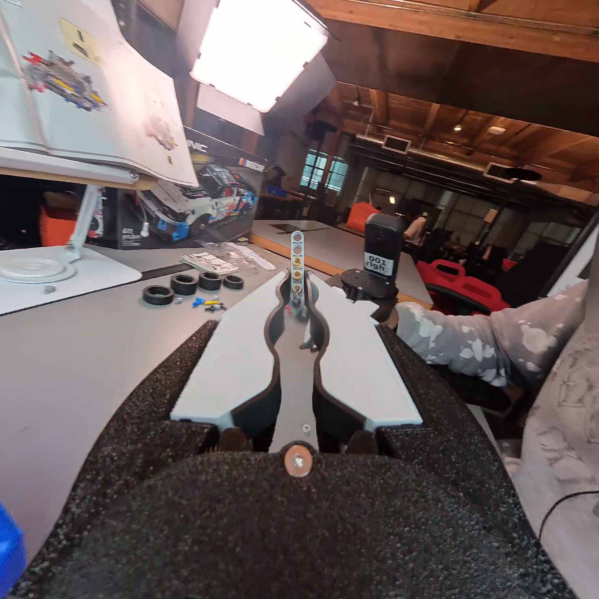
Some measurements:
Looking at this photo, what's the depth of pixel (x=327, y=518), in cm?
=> 4.4 centimetres.
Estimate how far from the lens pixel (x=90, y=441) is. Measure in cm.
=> 19.4 centimetres.
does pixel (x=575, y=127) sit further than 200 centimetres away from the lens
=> Yep.
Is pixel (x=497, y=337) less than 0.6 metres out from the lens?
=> Yep.
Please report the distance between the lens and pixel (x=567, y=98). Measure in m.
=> 2.801 metres.
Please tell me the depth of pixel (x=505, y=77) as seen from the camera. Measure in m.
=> 2.891 metres.
